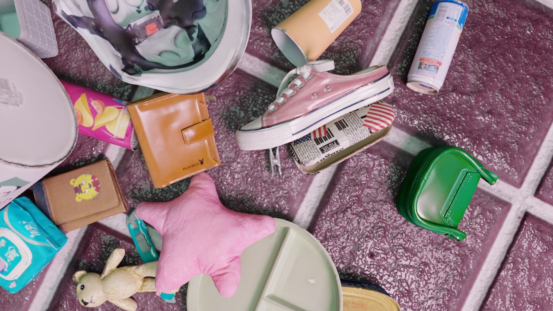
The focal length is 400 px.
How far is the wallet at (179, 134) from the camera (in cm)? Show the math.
Endpoints: (160, 92), (188, 177)
Real size ≈ 12.8 cm
Size in the image = √((188 − 160)² + (177 − 92)²) = 89 px
Depth = focal length × real size ÷ size in the image = 400 × 12.8 ÷ 89 = 57.5 cm
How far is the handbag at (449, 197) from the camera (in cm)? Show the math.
Endpoints: (464, 150), (421, 227)
Real size ≈ 13.5 cm
Size in the image = √((464 − 421)² + (227 − 150)²) = 88 px
Depth = focal length × real size ÷ size in the image = 400 × 13.5 ÷ 88 = 61.4 cm
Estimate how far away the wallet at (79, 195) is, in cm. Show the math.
Endpoints: (37, 206), (116, 176)
Real size ≈ 12.7 cm
Size in the image = √((116 − 37)² + (206 − 176)²) = 85 px
Depth = focal length × real size ÷ size in the image = 400 × 12.7 ÷ 85 = 59.8 cm
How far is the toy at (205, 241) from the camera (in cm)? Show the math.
Endpoints: (139, 217), (272, 217)
Real size ≈ 19.0 cm
Size in the image = 272 − 139 = 133 px
Depth = focal length × real size ÷ size in the image = 400 × 19.0 ÷ 133 = 57.1 cm
